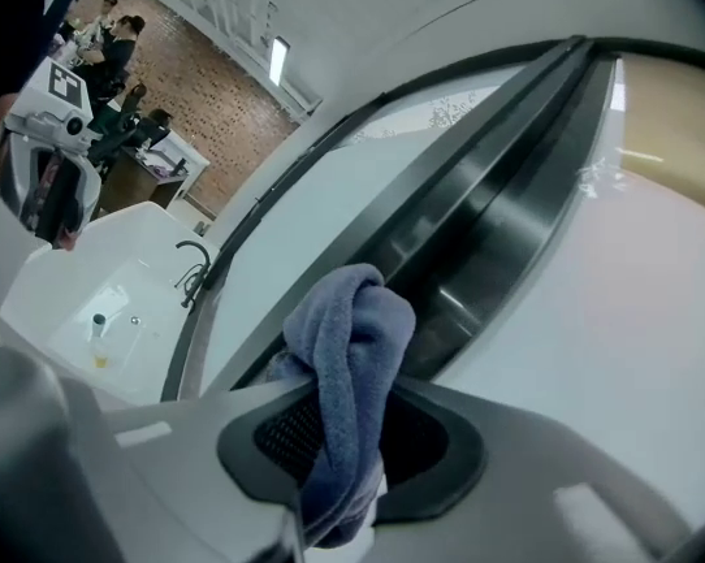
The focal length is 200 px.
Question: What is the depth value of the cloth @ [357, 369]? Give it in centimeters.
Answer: Approx. 8cm

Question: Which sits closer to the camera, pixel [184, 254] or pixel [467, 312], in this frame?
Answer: Pixel [467, 312]

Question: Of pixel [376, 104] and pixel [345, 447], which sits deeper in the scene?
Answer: Pixel [376, 104]

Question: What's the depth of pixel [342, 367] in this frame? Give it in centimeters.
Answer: Approx. 8cm

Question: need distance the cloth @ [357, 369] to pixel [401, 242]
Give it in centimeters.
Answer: Approx. 14cm

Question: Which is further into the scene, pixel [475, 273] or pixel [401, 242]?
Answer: Pixel [401, 242]

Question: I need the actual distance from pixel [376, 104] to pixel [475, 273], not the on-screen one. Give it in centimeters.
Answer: Approx. 198cm

